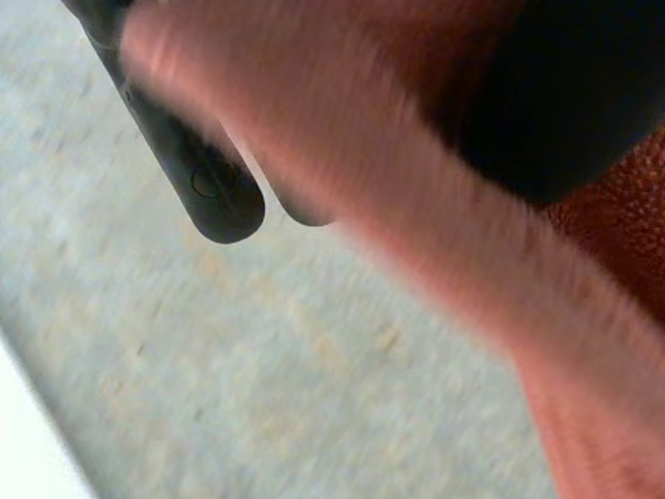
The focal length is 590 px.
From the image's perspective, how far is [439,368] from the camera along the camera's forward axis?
57.8 cm

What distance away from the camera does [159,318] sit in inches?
24.95

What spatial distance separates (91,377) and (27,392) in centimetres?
6.0

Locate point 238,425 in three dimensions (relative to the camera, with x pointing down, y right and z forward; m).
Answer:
(0.174, -0.092, 0.595)

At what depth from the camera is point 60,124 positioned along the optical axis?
709 mm

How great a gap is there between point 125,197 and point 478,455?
46.5cm

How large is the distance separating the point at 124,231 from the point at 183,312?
0.383 ft

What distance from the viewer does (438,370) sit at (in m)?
0.578

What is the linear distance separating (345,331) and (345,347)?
0.054 feet

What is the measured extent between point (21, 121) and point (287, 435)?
48.4 cm

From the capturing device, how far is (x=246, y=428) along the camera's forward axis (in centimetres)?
59.4

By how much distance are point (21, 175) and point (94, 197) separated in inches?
3.80

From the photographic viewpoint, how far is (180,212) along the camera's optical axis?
0.660 metres

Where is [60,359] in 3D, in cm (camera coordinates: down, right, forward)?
(11.5, -28.3, 63.9)

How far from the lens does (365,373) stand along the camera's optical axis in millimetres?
588

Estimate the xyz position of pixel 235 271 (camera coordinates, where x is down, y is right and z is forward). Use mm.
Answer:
(23, -101, 633)

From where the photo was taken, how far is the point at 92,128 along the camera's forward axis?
701mm

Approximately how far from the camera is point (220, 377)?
609 millimetres
